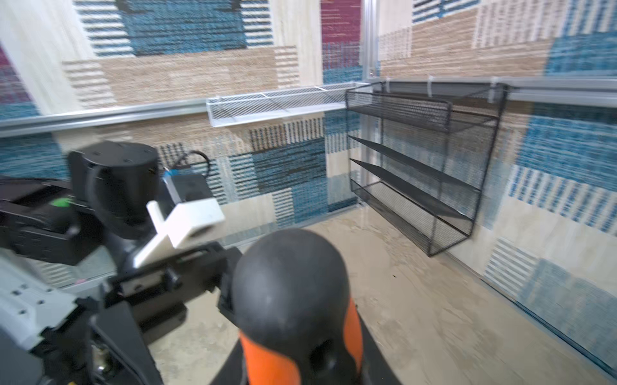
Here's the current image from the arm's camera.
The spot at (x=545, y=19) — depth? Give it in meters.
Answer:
About 0.33 metres.
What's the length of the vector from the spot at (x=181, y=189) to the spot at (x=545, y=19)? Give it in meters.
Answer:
About 0.54 metres.
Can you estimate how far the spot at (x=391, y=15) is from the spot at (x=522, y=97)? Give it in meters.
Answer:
About 0.40 metres.
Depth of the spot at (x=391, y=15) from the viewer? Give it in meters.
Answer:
About 0.58 metres.
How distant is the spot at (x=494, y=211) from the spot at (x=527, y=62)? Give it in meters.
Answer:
About 0.27 metres.
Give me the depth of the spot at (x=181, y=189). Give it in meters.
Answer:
About 0.16 metres.
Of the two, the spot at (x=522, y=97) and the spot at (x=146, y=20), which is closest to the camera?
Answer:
The spot at (x=522, y=97).
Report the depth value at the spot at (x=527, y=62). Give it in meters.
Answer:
About 0.36 metres.
